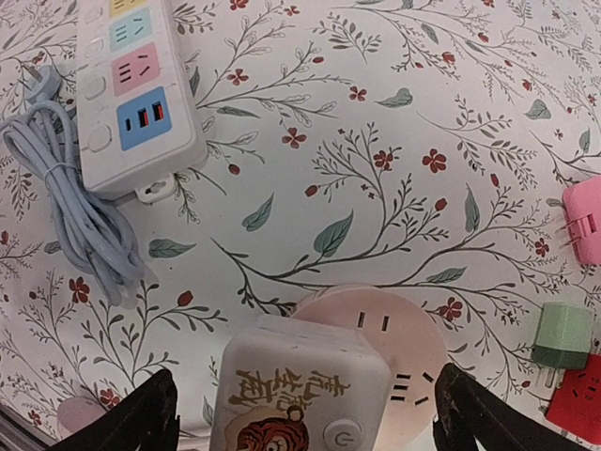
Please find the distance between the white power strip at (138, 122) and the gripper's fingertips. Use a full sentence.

The separation between the fingertips and the white power strip at (138, 122) measures 166 millimeters.

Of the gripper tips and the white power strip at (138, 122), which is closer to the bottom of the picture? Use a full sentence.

The gripper tips are closer to the bottom edge than the white power strip at (138, 122).

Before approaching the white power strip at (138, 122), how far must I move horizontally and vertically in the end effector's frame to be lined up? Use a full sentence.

It's 97 millimeters left and 72 millimeters up in the gripper's frame.

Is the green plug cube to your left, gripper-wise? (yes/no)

no

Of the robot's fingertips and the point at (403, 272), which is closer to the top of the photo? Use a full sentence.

The point at (403, 272) is closer to the top edge than the robot's fingertips.

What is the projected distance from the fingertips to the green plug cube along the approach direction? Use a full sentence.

The approach-axis offset between the TCP and the green plug cube is 42 millimeters.

